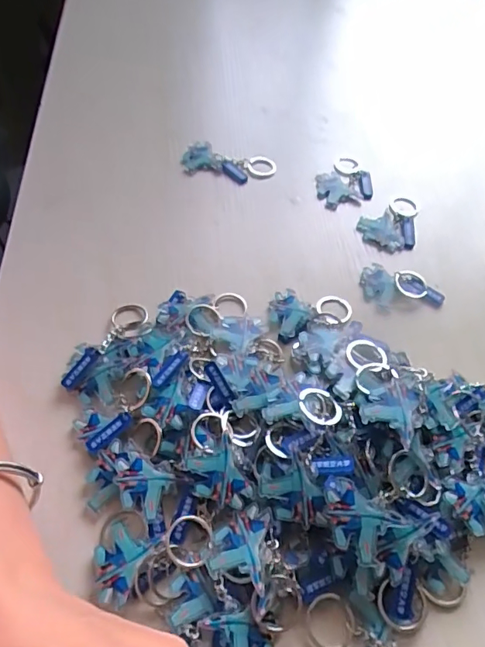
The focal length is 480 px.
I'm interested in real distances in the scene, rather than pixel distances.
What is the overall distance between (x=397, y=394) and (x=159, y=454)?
13.8 centimetres

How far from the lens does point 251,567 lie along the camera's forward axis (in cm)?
23.6

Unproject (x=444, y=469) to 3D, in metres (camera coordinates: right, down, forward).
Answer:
(0.111, 0.081, 0.267)

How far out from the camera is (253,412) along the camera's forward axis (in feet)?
0.951

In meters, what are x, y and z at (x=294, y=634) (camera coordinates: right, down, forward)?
(0.025, 0.151, 0.235)

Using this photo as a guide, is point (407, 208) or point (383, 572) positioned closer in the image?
point (383, 572)

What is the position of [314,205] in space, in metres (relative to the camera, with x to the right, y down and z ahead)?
(0.063, -0.103, 0.424)

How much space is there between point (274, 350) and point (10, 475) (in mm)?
175

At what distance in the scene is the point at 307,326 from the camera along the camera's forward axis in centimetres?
33.3

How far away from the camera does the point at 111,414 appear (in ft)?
0.954

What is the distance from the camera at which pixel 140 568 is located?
24.3cm

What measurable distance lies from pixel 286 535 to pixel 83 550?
10.5 centimetres

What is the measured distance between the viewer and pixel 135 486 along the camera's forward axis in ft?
0.860

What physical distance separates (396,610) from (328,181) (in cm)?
32.7

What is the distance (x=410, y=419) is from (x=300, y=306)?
0.377ft

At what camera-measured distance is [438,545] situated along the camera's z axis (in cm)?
24.9

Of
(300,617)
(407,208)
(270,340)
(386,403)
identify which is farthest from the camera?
(407,208)

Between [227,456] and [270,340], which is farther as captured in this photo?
[270,340]

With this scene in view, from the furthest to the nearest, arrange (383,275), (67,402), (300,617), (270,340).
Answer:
1. (383,275)
2. (270,340)
3. (67,402)
4. (300,617)

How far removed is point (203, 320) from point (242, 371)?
0.051 meters

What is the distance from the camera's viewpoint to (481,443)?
0.288 m

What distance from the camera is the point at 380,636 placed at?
9.22 inches

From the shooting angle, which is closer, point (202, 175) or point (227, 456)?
point (227, 456)
